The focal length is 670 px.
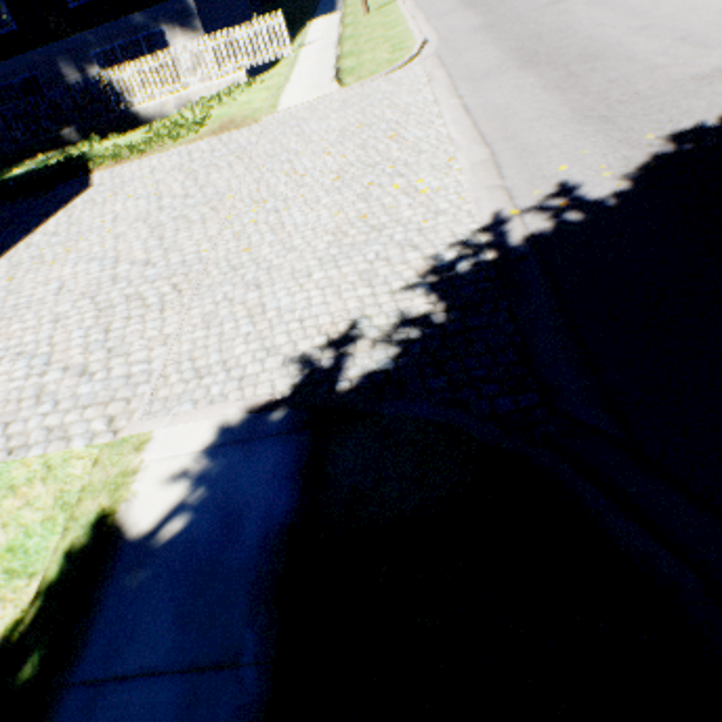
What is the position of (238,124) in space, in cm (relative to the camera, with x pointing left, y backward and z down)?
(266, -1405, -511)

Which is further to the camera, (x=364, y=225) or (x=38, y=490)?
(x=364, y=225)

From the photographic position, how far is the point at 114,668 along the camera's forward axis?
3472mm

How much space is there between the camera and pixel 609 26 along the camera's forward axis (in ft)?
39.6

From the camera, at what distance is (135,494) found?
4.60m

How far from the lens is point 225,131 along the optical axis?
45.6 ft

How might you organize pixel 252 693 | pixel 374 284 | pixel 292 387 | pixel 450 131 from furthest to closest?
pixel 450 131 → pixel 374 284 → pixel 292 387 → pixel 252 693

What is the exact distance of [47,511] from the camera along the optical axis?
4.83m

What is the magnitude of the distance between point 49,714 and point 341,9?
88.5 feet

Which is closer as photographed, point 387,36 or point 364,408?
point 364,408

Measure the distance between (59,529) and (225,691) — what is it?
2073mm

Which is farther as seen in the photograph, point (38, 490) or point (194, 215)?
point (194, 215)

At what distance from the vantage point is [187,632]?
11.7 ft

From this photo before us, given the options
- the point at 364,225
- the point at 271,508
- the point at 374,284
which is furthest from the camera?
the point at 364,225

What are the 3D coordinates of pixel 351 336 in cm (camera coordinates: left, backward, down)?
(10, -569, -21)

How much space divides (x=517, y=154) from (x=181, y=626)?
667 centimetres

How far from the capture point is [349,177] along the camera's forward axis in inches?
355

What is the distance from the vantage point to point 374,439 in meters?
4.48

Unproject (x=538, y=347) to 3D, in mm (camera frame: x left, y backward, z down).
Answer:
(-1244, -5024, -110)

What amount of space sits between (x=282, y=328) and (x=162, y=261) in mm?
3211

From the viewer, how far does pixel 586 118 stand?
8612mm

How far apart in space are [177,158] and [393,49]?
6.01m

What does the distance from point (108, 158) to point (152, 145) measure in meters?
1.17
